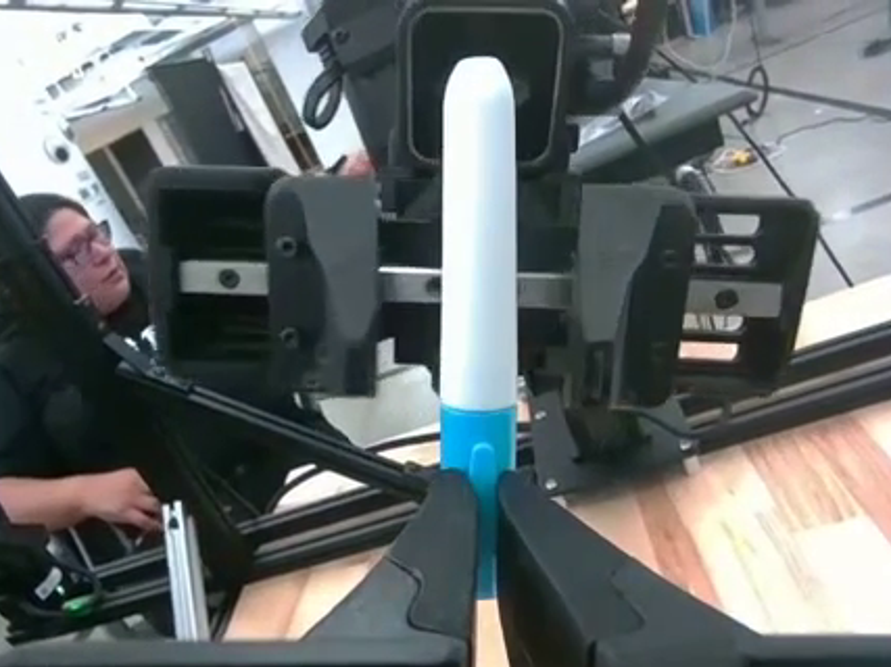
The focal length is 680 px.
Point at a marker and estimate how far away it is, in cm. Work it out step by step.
Location: (478, 351)
Edge pixels: (441, 327), (516, 327)
Apparent span = 516 - 441 = 75 px
Physical span ~ 1.2 cm
Depth = focal length * physical span / apparent span = 680 * 1.2 / 75 = 10.9 cm
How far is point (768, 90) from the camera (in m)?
3.844
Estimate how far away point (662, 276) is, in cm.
17.1
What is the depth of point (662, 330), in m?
0.175
